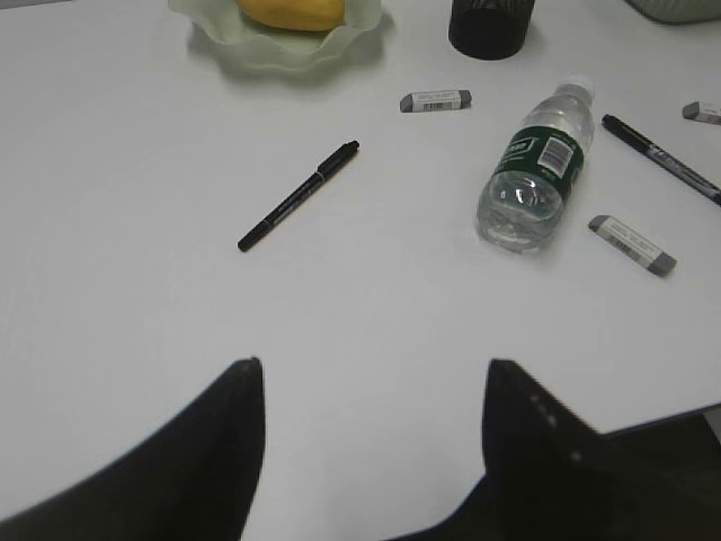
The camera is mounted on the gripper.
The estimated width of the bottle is 2.1 inches.
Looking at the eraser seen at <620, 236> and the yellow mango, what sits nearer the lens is the eraser.
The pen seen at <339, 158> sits 18.4 inches from the camera.
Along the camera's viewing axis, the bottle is 15.4 inches out.
